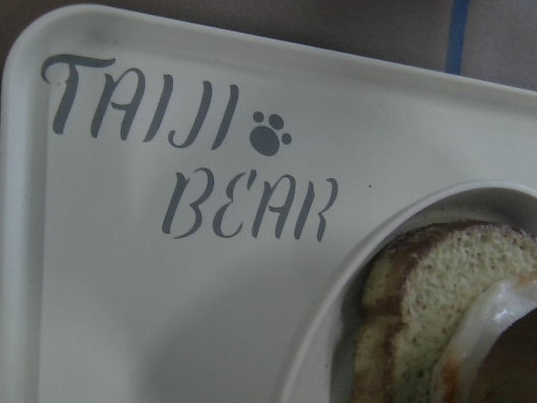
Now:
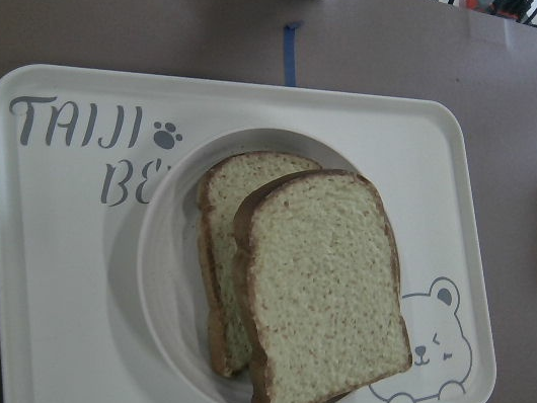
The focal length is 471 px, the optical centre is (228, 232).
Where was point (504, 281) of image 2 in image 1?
out of view
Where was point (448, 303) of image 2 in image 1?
out of view
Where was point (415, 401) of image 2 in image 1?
out of view
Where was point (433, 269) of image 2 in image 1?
out of view
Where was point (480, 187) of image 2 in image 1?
out of view
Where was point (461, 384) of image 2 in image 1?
out of view
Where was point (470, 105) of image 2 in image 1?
out of view
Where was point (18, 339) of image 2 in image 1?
out of view
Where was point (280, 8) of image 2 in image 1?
out of view
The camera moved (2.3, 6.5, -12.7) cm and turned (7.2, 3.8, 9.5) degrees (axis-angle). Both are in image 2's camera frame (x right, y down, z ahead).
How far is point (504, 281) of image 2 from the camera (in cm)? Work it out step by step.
In image 1: out of view, so can't triangulate
Depth by eye: about 43.8 cm
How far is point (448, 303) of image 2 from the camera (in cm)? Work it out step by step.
In image 1: out of view, so can't triangulate
Depth by eye: about 40.7 cm
